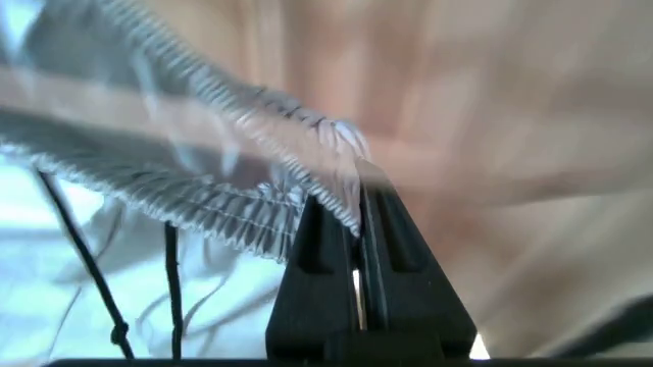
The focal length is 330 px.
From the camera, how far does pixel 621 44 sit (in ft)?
1.279

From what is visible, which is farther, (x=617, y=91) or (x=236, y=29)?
(x=236, y=29)

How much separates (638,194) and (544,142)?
0.519 ft

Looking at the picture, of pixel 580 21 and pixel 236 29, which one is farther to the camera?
pixel 236 29

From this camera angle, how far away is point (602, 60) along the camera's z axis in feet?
1.341

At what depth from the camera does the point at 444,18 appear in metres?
0.451

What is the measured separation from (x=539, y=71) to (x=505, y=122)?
3.61 inches

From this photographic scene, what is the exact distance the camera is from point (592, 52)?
407 mm

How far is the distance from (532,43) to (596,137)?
0.176 m

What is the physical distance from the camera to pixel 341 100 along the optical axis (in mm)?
626

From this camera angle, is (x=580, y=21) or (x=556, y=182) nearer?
(x=580, y=21)

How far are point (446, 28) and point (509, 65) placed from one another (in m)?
0.102

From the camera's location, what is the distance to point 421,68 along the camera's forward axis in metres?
0.517

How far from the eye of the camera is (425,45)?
0.489 meters

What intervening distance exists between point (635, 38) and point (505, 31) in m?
0.135

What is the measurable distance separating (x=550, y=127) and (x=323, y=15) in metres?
0.385

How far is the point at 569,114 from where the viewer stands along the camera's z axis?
469 millimetres

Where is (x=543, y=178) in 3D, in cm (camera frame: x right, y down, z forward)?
(36.7, -0.9, 56.1)

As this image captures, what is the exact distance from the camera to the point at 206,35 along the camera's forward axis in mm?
640

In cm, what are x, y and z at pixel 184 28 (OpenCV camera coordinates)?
(-28.8, -31.5, 66.1)

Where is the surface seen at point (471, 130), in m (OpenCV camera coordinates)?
(0.243, -0.090, 0.557)
